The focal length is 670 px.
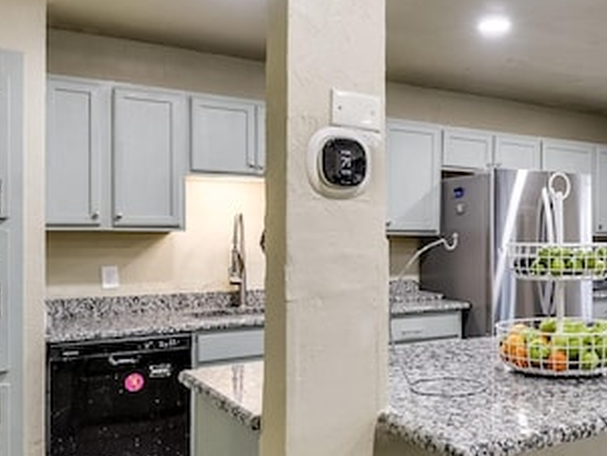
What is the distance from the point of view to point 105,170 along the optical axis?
12.2 ft

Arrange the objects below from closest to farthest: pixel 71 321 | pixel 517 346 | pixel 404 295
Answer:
pixel 517 346 < pixel 71 321 < pixel 404 295

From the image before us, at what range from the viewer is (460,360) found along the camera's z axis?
1.96 metres

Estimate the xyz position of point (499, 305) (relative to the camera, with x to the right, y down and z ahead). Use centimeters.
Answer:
(124, 50, 412)

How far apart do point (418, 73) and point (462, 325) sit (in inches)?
69.2

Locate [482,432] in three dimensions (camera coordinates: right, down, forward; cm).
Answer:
(34, 38, 121)

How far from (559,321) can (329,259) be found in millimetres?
717

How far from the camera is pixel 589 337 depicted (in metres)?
1.61

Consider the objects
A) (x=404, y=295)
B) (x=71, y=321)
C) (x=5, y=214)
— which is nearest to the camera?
(x=5, y=214)

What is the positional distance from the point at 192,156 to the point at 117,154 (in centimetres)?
38

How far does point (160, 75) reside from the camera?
13.9 ft

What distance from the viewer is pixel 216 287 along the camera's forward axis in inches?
170

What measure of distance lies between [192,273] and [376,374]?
2947 millimetres

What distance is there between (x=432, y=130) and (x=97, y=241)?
2230mm

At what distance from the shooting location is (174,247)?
13.9ft

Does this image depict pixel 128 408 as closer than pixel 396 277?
Yes

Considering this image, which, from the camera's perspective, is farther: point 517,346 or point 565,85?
point 565,85

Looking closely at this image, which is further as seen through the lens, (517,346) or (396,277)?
(396,277)

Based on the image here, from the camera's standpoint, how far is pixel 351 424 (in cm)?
141

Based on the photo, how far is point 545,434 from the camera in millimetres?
1186

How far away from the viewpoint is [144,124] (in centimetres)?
380

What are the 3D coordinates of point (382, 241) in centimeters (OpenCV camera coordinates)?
(17, 3, 146)

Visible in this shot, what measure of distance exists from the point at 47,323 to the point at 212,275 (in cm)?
98
